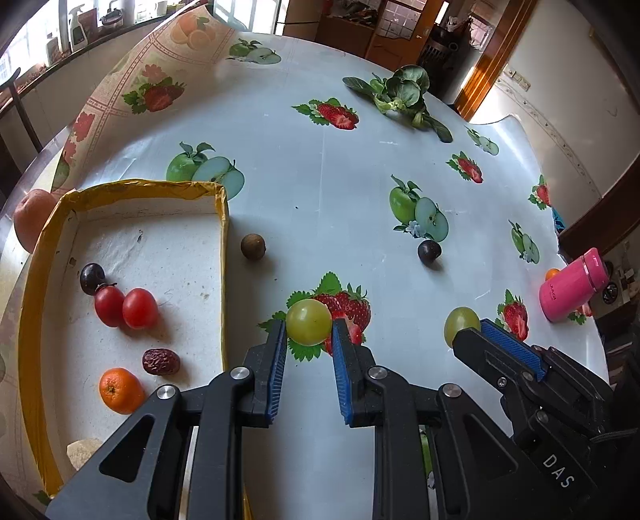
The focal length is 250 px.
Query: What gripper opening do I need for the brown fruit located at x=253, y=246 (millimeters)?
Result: I'd estimate 21 mm.
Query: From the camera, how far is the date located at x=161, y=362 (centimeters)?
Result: Its depth is about 13.9 cm.
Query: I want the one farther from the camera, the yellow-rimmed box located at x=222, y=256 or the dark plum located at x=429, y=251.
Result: The dark plum is the farther one.
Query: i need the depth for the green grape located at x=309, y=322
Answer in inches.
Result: Looks like 4.4 in.
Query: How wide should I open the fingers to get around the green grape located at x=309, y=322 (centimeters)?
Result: 2.3 cm, roughly.
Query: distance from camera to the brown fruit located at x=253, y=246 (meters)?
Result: Around 0.195 m.
